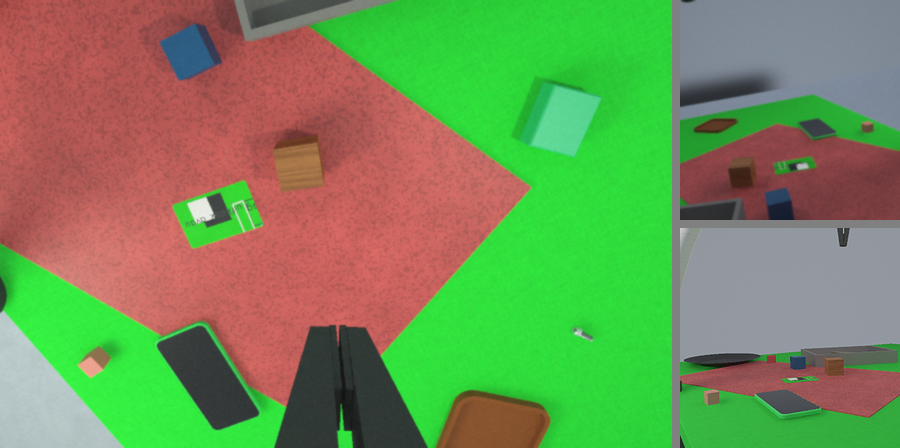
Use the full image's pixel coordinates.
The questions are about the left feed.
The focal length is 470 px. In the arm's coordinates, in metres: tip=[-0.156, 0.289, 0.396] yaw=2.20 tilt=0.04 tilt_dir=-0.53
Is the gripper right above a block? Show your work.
Block: at (560, 119)
Going straight down, the gripper lands at: (332, 144)
Offset right in the picture ≈ 0.204 m
Offset up in the picture ≈ 0.032 m
Picture right, in the arm's axes = (cos(yaw), sin(yaw)) = (cos(2.20), sin(2.20)) = (-0.589, 0.808)
Picture up, in the arm's axes = (-sin(yaw), cos(yaw)) = (-0.808, -0.589)
Move = offset right × picture right + offset up × picture up = 0.204 × (-0.589, 0.808) + 0.032 × (-0.808, -0.589) = (-0.146, 0.146) m
New position = tip + move = (-0.156, 0.289) + (-0.146, 0.146) = (-0.302, 0.435) m
Length of the move = √((-0.146)² + 0.146²) = 0.206 m
Lined up (within 0.02 m)? 0.206 ≥ 0.02, so no
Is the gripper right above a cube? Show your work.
Cube: at (298, 163)
Going straight down, the gripper lands at: (332, 144)
Offset right in the picture ≈ -0.031 m
Offset up in the picture ≈ -0.009 m
Picture right, in the arm's axes = (cos(yaw), sin(yaw)) = (cos(2.20), sin(2.20)) = (-0.589, 0.808)
Picture up, in the arm's axes = (-sin(yaw), cos(yaw)) = (-0.808, -0.589)
Move = offset right × picture right + offset up × picture up = -0.031 × (-0.589, 0.808) + (-0.009) × (-0.808, -0.589) = (0.026, -0.020) m
New position = tip + move = (-0.156, 0.289) + (0.026, -0.020) = (-0.130, 0.269) m
Length of the move = √(0.026² + (-0.020)²) = 0.033 m
Lined up (within 0.02 m)? 0.033 ≥ 0.02, so no
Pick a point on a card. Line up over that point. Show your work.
Card: at (219, 214)
Going straight down, the gripper lands at: (332, 144)
Offset right in the picture ≈ -0.120 m
Offset up in the picture ≈ -0.077 m
Picture right, in the arm's axes = (cos(yaw), sin(yaw)) = (cos(2.20), sin(2.20)) = (-0.589, 0.808)
Picture up, in the arm's axes = (-sin(yaw), cos(yaw)) = (-0.808, -0.589)
Move = offset right × picture right + offset up × picture up = -0.120 × (-0.589, 0.808) + (-0.077) × (-0.808, -0.589) = (0.133, -0.052) m
New position = tip + move = (-0.156, 0.289) + (0.133, -0.052) = (-0.023, 0.237) m
Length of the move = √(0.133² + (-0.052)²) = 0.143 m
Lined up before the move (within 0.02 m)? 0.143 ≥ 0.02, so no
